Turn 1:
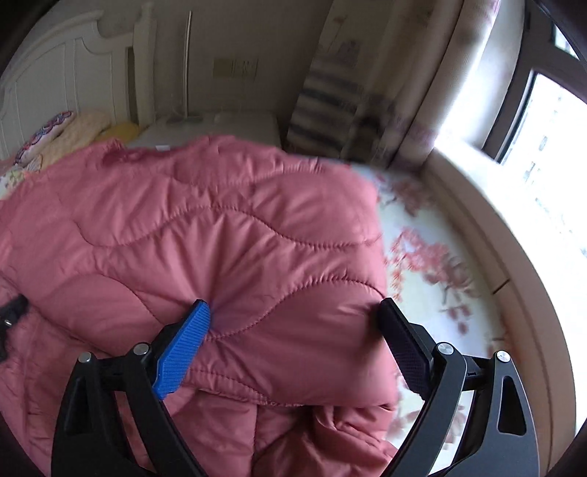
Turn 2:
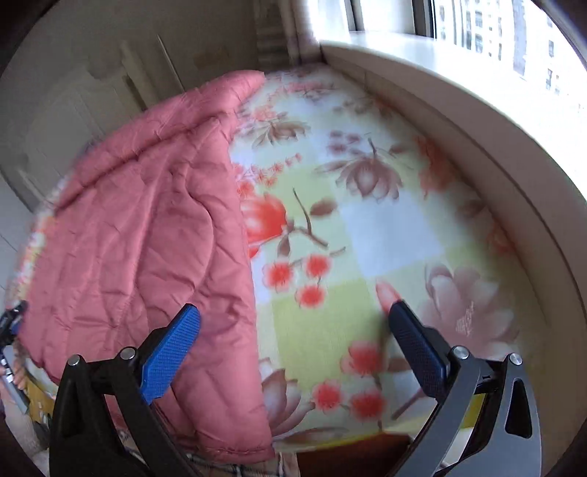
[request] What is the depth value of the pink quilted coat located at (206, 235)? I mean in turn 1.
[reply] Roughly 0.125 meters from the viewpoint.
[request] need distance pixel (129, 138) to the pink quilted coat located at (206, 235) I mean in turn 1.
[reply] Approximately 0.851 meters.
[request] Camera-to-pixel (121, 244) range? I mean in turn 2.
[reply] 0.149 meters from the camera.
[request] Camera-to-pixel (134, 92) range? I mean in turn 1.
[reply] About 0.609 meters.
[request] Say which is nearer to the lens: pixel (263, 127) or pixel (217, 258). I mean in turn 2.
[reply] Pixel (217, 258), I think.
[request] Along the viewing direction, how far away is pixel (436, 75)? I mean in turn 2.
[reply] Roughly 0.133 meters.
